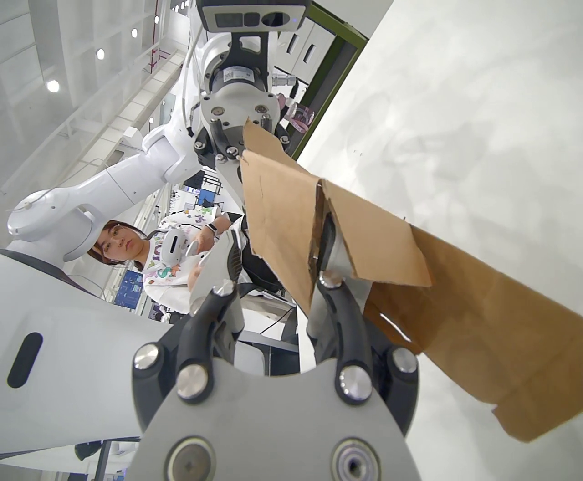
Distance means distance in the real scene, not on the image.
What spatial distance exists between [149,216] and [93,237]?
4.421 meters

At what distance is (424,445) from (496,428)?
0.230 ft

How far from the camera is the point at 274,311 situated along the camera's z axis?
3.301ft

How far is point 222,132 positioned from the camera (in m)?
0.181

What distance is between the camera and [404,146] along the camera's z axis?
0.894ft

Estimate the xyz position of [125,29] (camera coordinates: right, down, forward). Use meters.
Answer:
(-3.318, -3.934, 3.963)

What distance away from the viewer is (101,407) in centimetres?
29.3

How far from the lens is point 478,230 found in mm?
179

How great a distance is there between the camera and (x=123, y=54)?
419.8 centimetres

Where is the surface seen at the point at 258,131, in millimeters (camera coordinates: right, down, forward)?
(-23, -70, 160)

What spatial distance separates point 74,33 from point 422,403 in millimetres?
5732

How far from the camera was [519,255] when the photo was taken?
0.149 m

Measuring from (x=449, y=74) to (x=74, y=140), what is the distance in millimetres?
5621

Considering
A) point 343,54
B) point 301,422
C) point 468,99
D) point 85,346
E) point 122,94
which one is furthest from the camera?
point 122,94

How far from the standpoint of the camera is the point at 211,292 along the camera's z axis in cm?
8.0

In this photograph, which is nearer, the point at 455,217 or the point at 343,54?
the point at 455,217

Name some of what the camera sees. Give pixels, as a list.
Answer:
- carton (456, 297)

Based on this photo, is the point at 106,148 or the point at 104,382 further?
the point at 106,148
